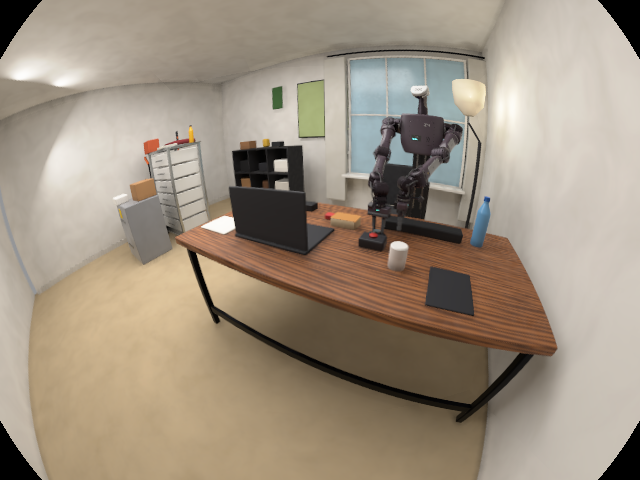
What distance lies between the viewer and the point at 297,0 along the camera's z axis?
117.8 cm

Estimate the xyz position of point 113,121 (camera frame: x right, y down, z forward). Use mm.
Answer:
(-3311, -1900, 2064)

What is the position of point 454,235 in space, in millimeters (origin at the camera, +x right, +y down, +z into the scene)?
(697, -23, 1002)

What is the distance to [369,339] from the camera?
54.21 inches

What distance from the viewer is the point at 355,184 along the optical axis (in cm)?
336.7

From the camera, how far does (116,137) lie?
2.217 m

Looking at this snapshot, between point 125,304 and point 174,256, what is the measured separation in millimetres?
973

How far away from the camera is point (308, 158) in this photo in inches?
140.20

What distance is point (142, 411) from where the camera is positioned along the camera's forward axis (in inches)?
28.64

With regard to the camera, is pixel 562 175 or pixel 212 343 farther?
pixel 212 343

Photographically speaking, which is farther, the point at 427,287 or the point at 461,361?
the point at 461,361

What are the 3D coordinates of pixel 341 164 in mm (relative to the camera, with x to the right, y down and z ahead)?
(320, -1122, 3152)

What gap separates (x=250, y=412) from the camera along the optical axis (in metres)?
0.899

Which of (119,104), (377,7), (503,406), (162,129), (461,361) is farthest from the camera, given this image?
(162,129)

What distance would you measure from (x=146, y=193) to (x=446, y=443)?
353.0 cm

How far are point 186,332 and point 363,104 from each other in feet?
11.018

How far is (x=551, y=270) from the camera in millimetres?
627

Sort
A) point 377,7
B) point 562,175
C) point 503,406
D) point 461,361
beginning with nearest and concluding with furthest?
point 562,175
point 503,406
point 461,361
point 377,7

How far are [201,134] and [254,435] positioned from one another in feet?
15.788

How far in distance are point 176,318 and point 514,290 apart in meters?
2.207

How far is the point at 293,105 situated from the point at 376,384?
3.868 metres

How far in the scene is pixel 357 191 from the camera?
3400 millimetres

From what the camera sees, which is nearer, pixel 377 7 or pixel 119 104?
pixel 377 7
